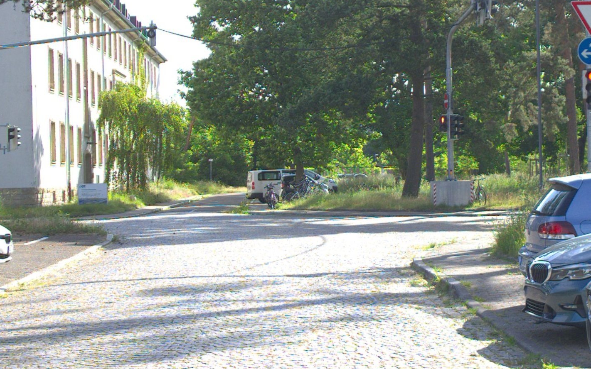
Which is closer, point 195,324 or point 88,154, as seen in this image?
point 195,324

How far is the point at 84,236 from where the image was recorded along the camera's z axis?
111ft

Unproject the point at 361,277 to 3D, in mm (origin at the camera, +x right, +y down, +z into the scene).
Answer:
(947, 1329, 20387)

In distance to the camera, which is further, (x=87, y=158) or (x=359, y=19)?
(x=87, y=158)

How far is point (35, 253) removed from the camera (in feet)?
90.3

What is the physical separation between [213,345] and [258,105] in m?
59.1

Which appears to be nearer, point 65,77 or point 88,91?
point 65,77

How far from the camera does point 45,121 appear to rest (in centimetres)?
6301

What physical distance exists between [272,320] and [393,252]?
12621 millimetres

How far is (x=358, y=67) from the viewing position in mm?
57366

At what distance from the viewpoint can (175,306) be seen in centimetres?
1633

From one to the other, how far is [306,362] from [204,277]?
9.14m

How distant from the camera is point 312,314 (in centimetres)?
1528

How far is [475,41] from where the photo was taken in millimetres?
54666

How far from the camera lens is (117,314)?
607 inches

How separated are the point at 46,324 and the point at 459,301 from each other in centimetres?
511

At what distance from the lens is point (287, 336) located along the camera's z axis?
13.2 m

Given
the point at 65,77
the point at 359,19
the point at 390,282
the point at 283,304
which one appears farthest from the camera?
the point at 65,77

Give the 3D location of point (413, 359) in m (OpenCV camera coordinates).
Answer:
(0.97, 1.43, 11.64)

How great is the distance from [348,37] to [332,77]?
11210 mm

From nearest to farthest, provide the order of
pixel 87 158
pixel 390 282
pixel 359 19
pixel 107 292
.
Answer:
pixel 107 292
pixel 390 282
pixel 359 19
pixel 87 158

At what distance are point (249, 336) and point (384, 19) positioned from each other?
46142mm

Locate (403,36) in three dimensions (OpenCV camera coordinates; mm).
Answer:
(4293, -5849, 56645)
